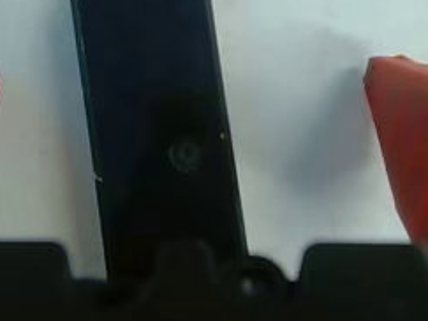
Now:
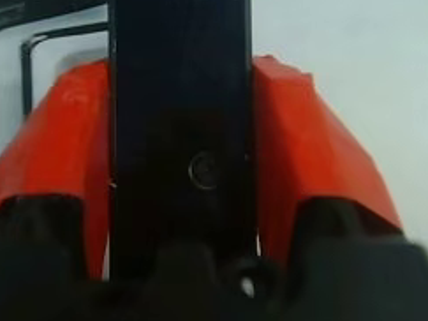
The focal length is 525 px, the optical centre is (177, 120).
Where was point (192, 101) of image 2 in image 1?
moved
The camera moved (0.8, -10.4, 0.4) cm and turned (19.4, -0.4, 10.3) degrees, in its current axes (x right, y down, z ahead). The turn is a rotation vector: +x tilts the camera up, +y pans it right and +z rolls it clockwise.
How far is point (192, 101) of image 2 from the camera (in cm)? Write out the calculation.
Match in image 1: it moved, so can't triangulate
Depth ≈ 10.9 cm
